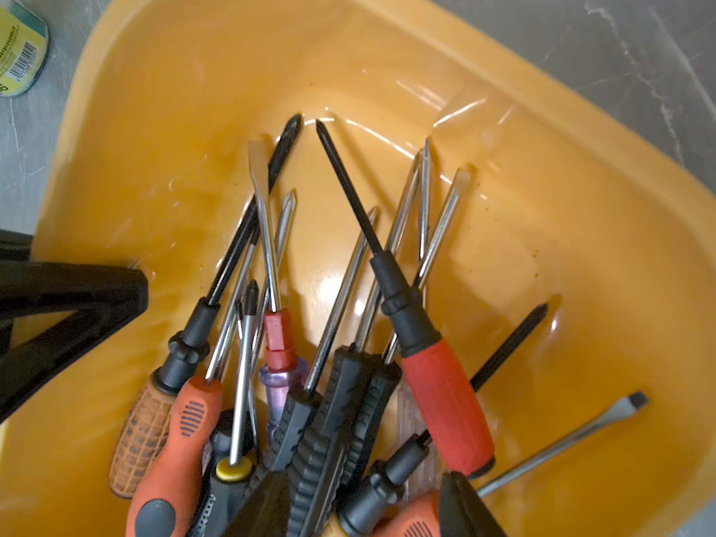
end-effector offset to the red-handled screwdriver at (445, 406) (inches) = right 1.2 / up 0.1 / forward 1.1
